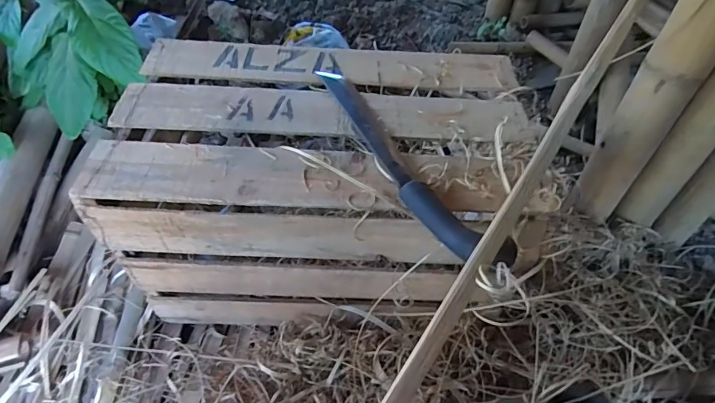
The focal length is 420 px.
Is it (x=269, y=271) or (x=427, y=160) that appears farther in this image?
(x=269, y=271)

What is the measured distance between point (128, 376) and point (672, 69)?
0.97 metres

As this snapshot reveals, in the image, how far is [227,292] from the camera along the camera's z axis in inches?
26.76

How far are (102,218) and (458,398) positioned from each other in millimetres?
550

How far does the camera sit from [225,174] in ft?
1.72

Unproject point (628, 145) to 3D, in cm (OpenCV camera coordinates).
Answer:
(44.6, -9.2, 71.7)

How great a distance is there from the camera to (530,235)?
0.53 m

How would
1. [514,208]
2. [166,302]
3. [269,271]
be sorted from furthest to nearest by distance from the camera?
[166,302]
[269,271]
[514,208]

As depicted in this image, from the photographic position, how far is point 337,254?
1.878ft

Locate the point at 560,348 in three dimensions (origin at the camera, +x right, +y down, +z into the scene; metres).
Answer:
(0.312, 0.227, 0.662)

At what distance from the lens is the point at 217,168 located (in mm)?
528

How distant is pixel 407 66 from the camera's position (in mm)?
683

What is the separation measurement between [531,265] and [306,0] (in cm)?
128.3

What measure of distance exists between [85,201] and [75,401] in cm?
38.9

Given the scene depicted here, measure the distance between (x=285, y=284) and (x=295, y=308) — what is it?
0.10m

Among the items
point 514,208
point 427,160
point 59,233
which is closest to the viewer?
point 514,208

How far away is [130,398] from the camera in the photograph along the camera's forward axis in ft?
2.27

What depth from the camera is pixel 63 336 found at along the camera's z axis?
720 millimetres

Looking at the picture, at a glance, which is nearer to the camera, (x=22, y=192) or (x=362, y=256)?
(x=362, y=256)

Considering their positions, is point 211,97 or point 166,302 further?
point 166,302

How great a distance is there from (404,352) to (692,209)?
2.102 feet

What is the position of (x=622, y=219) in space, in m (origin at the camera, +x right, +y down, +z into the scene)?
(0.519, 0.035, 0.850)

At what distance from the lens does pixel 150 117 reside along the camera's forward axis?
589 mm
